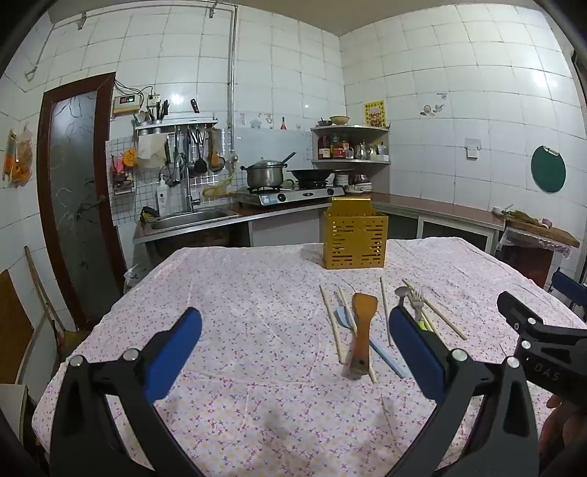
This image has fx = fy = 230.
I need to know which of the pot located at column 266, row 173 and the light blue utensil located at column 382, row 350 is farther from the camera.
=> The pot.
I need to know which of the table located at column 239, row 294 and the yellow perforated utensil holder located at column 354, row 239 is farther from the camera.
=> The yellow perforated utensil holder.
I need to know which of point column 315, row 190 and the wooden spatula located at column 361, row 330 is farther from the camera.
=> Point column 315, row 190.
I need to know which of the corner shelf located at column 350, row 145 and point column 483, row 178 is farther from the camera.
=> The corner shelf located at column 350, row 145.
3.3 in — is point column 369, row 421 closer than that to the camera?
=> Nope.
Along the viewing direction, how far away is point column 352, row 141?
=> 2031 mm.
